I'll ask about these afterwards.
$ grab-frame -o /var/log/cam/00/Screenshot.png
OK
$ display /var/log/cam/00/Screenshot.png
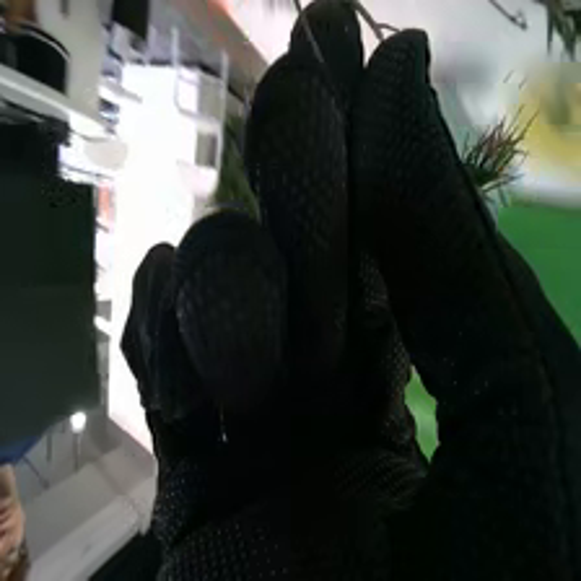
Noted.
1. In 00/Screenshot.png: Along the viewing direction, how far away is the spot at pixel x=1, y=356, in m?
0.67 meters
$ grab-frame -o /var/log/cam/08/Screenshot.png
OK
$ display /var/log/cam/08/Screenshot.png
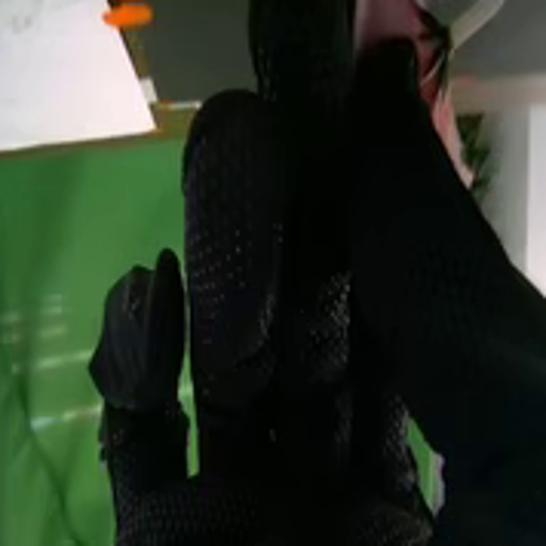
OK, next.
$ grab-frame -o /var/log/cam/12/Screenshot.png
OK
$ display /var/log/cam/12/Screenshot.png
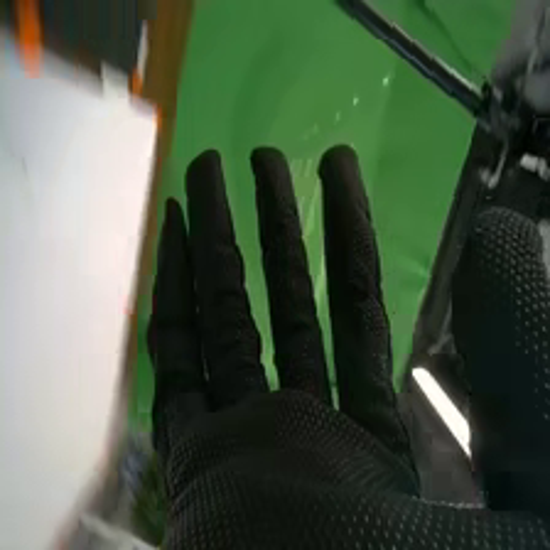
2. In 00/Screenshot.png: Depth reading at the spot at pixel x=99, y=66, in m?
1.75 meters
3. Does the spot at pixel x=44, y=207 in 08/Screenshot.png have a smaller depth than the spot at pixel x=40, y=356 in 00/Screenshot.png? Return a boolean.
False
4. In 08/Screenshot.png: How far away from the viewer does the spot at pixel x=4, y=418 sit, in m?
1.07 meters
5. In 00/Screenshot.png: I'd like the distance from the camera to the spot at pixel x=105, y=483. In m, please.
2.82 meters
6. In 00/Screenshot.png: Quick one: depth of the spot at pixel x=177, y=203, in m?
2.70 meters
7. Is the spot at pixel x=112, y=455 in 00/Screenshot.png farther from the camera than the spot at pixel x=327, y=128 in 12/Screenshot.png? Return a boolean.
True
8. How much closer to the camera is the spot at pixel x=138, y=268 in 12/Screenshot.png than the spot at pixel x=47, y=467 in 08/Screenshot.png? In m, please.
0.76 meters
